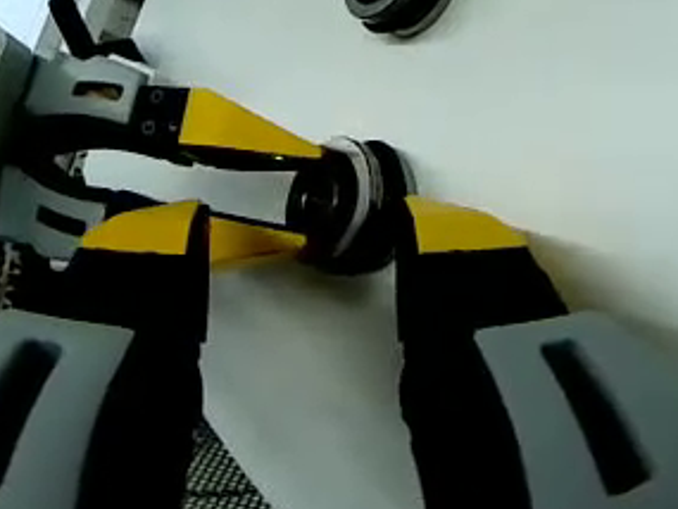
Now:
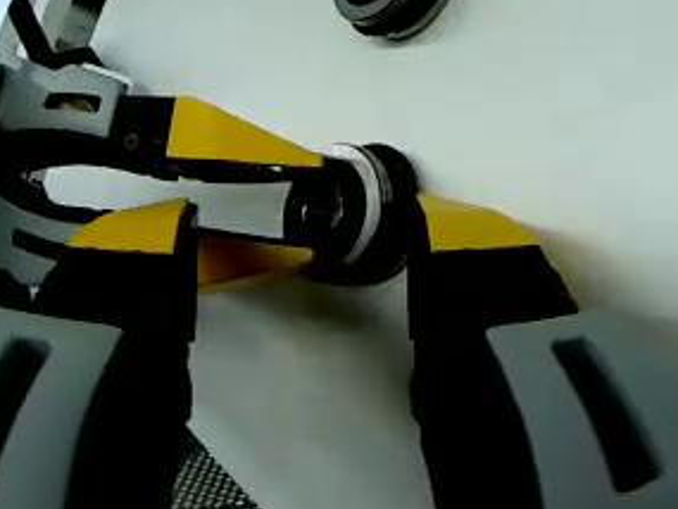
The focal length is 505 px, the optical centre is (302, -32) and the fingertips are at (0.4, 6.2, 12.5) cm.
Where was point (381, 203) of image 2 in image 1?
[371, 197]
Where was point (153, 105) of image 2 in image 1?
[170, 95]
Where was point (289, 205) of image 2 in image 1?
[291, 194]
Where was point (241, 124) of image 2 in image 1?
[250, 115]
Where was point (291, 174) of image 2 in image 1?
[294, 164]
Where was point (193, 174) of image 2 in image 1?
[206, 161]
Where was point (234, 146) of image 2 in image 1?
[242, 135]
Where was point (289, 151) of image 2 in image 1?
[292, 142]
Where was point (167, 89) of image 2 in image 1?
[185, 80]
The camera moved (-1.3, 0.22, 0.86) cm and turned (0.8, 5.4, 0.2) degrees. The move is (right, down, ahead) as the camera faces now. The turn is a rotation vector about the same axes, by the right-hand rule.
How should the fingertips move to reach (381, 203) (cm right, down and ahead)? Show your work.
Same point in image 1: (371, 197)
Lens distortion: large, but it mostly cancels out here
Corrected for the turn = (371, 197) rotated by (-0.8, -5.4, -0.2) degrees = (324, 203)
Shift in x = 324 - 381 = -57 px
Pixels from centre = 324 - 302 = 22 px
Depth = (focal length * move right - pixels from centre * move ahead) / shift = (505 * (-1.3) - 22 * 0.86) / (-57) = (-656.5 - 18.92) / (-57) = -675.42 / (-57) = 11.8 cm
Right of the camera: about 2.0 cm
Down from the camera: about 6.0 cm
From the fingertips = (right, down, depth) - fingertips = (2.0, 6.0, 11.8) - (0.4, 6.2, 12.5) = (1.6, -0.2, -0.7) cm
Is that point where the fingertips would close? yes
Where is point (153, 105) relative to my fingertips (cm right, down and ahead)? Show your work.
Same point in image 1: (170, 95)
Lens distortion: small
Corrected for the turn = (170, 95) rotated by (-0.8, -5.4, -0.2) degrees = (118, 107)
Shift in x = 118 - 153 = -35 px
Pixels from centre = 118 - 302 = -184 px
Depth = (focal length * move right - pixels from centre * move ahead) / shift = (505 * (-1.3) - (-184) * 0.86) / (-35) = (-656.5 - (-158.24)) / (-35) = -498.26 / (-35) = 14.2 cm
Right of the camera: about -4.4 cm
Down from the camera: about 4.1 cm
From the fingertips = (right, down, depth) - fingertips = (-4.4, 4.1, 14.2) - (0.4, 6.2, 12.5) = (-4.8, -2.1, 1.7) cm
Is that point where the fingertips would close? no
